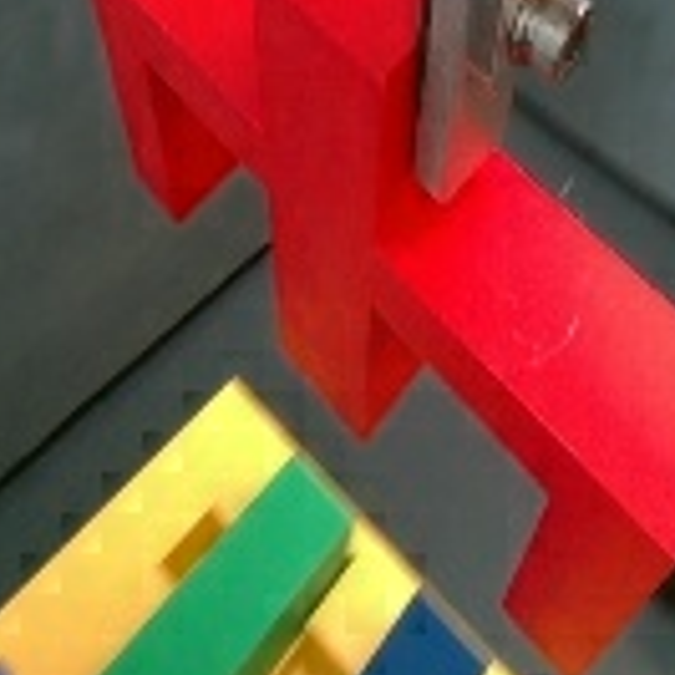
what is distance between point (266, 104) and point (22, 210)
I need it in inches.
13.2
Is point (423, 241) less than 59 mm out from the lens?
Nope
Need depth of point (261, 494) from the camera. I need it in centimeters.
36.1
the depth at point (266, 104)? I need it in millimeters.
149
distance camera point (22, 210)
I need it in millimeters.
441
